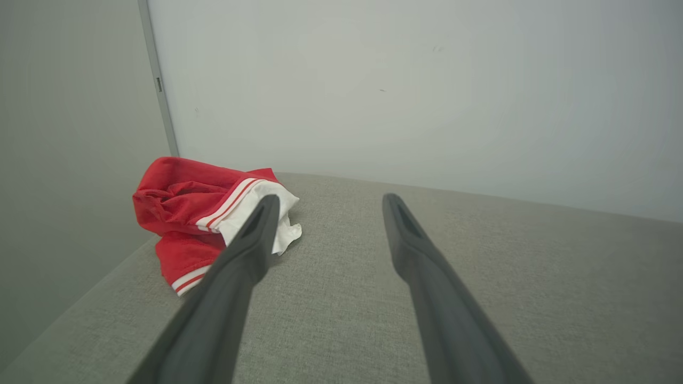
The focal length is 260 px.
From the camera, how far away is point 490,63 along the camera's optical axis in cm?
54.7

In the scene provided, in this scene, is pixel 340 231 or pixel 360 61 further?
pixel 360 61

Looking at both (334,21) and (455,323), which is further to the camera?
(334,21)

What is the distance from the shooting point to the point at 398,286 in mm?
274

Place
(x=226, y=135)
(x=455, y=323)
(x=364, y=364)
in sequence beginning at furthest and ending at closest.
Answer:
(x=226, y=135) > (x=364, y=364) > (x=455, y=323)

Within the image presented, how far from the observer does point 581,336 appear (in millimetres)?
226

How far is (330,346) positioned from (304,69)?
589 millimetres

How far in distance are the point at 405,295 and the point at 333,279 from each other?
3.01 inches

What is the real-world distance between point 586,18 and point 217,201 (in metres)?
0.743

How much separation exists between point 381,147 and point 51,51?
71.0 centimetres

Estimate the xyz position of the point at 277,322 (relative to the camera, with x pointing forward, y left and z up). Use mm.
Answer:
(238, 57, -128)

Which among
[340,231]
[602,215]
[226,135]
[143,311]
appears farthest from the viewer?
[226,135]

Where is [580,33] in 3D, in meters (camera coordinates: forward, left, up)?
(0.494, -0.485, 0.302)

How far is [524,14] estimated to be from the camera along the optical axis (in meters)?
0.502

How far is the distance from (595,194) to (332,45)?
728 mm

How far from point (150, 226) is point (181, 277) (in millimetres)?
78

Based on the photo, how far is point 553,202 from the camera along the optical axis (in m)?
0.636

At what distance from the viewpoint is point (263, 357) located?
211mm

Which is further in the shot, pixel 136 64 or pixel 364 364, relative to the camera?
pixel 136 64

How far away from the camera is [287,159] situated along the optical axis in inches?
29.02

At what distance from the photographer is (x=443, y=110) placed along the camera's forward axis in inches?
23.74

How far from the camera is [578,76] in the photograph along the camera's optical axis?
0.522 meters

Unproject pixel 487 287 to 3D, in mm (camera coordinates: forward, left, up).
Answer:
(275, -159, -111)
